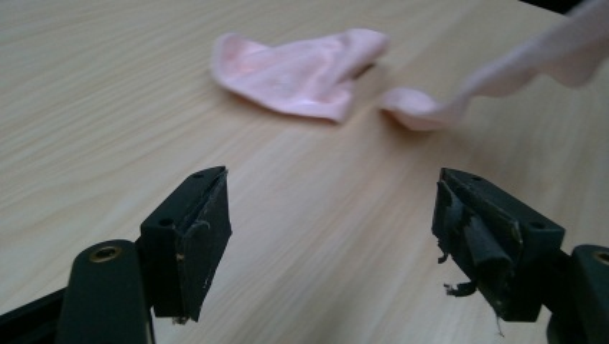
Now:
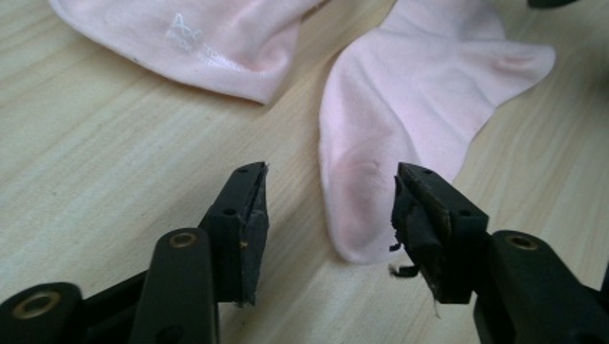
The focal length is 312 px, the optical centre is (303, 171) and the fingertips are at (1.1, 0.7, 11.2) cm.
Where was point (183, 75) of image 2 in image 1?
[285, 108]
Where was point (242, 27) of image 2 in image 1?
[319, 80]
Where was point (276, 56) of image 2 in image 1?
[341, 94]
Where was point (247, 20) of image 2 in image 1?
[322, 76]
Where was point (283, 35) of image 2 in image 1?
[344, 84]
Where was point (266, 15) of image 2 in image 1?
[333, 71]
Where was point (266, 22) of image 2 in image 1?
[333, 75]
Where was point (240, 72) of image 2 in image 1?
[320, 104]
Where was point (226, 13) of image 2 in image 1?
[308, 74]
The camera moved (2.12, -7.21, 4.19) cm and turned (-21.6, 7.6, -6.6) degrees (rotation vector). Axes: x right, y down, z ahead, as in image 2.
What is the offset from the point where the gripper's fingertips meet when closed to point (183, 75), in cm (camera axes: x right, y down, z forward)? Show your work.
Same point in image 1: (285, 108)
Lens distortion: small
With the camera's turn undone = (285, 108) rotated by (21.6, -7.6, 6.6) degrees = (252, -39)
Shift in y = -39 - 75 = -114 px
Pixels from centre = -39 - 171 = -210 px
Depth = (focal length × move down - pixels from centre × move ahead) / shift = (312 × (-7.21) - (-210) × 4.19) / (-114) = (-2249.52 - (-879.9)) / (-114) = -1369.62 / (-114) = 12.0 cm
Right of the camera = (x - centre x) × depth / focal length = (183 - 303) × 12.0 / 312 = -4.6 cm
Down from the camera = (y - centre y) × depth / focal length = (75 - 171) × 12.0 / 312 = -3.7 cm
Offset = (right, down, depth) - fingertips = (-4.6, -3.7, 12.0) - (1.1, 0.7, 11.2) = (-5.7, -4.4, 0.8) cm
Would the fingertips close on that exact spot? no
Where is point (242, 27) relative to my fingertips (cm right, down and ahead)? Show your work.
Same point in image 1: (319, 80)
Lens distortion: small
With the camera's turn undone = (319, 80) rotated by (21.6, -7.6, 6.6) degrees = (297, -71)
Shift in y = -71 - 27 = -98 px
Pixels from centre = -71 - 171 = -242 px
Depth = (focal length × move down - pixels from centre × move ahead) / shift = (312 × (-7.21) - (-242) × 4.19) / (-98) = (-2249.52 - (-1013.98)) / (-98) = -1235.54 / (-98) = 12.6 cm
Right of the camera = (x - centre x) × depth / focal length = (242 - 303) × 12.6 / 312 = -2.5 cm
Down from the camera = (y - centre y) × depth / focal length = (27 - 171) × 12.6 / 312 = -5.8 cm
Offset = (right, down, depth) - fingertips = (-2.5, -5.8, 12.6) - (1.1, 0.7, 11.2) = (-3.6, -6.5, 1.4) cm
Would the fingertips close on that exact spot? no
